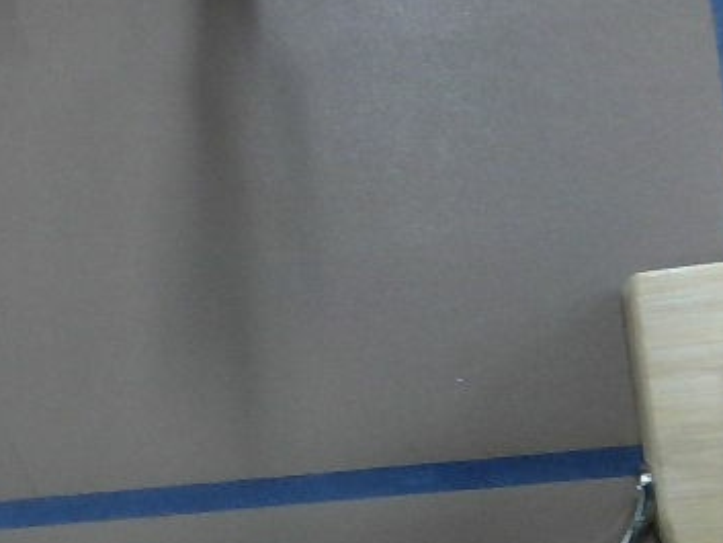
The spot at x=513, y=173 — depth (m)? About 0.339 m
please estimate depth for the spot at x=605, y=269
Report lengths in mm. About 328 mm
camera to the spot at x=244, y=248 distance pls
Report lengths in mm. About 343 mm
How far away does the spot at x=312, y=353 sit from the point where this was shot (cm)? About 33.2 cm
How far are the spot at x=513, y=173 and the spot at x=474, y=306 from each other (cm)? About 5.0 cm
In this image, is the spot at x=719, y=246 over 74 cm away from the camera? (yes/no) No
